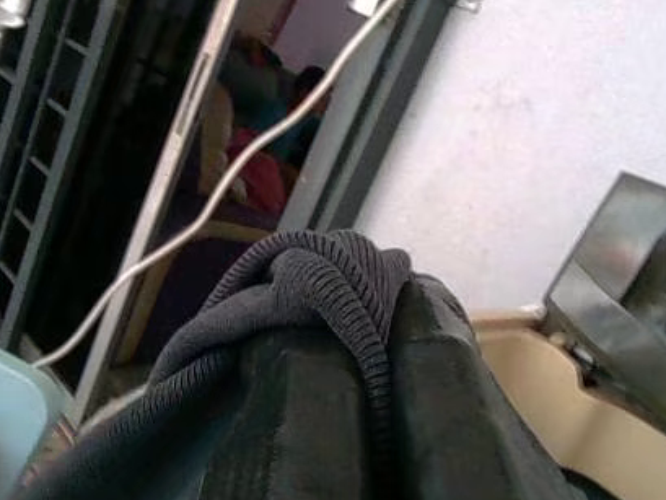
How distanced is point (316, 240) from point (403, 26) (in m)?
0.76

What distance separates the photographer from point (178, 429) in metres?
0.09

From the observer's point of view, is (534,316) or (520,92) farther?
(520,92)

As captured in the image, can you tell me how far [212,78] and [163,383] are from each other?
119.9cm

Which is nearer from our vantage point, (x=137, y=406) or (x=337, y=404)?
(x=337, y=404)

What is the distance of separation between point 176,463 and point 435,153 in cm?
78.4

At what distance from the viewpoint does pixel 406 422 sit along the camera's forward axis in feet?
0.21

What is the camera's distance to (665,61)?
66.3cm

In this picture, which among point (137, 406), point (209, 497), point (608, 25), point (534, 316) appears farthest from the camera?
point (608, 25)

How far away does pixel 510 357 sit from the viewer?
1.715ft

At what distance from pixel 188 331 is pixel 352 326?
0.102ft

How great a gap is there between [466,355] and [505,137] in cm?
74.9

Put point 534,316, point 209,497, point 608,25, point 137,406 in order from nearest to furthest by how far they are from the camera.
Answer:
point 209,497, point 137,406, point 534,316, point 608,25

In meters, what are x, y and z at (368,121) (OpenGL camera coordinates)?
(0.045, 0.165, -0.855)

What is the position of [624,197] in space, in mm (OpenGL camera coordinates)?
(236, 42, -543)

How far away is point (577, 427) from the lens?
0.51 m

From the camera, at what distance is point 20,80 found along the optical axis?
131.5cm

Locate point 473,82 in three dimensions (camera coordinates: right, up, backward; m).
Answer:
(0.167, 0.201, -0.802)

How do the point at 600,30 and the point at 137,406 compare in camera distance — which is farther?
the point at 600,30

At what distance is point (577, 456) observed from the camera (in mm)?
513

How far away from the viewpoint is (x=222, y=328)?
0.09 meters

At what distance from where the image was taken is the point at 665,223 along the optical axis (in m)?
0.52

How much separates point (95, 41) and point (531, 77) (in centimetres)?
86.6
